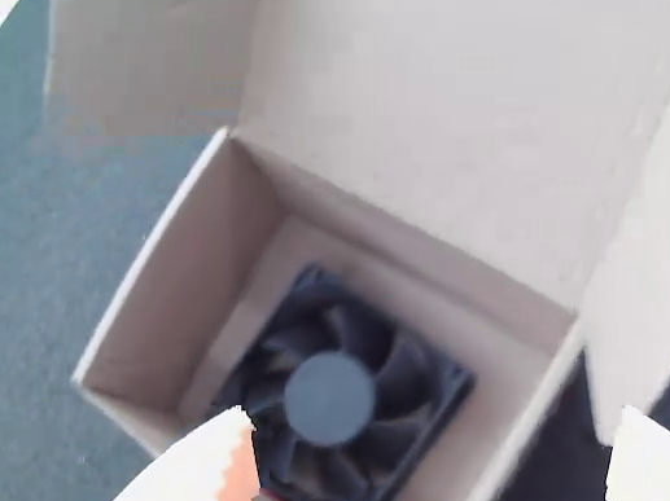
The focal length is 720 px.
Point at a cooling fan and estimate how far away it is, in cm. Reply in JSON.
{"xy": [329, 400], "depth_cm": 30.7}
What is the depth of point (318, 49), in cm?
24.5
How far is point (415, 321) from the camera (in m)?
0.35
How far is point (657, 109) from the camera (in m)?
0.20
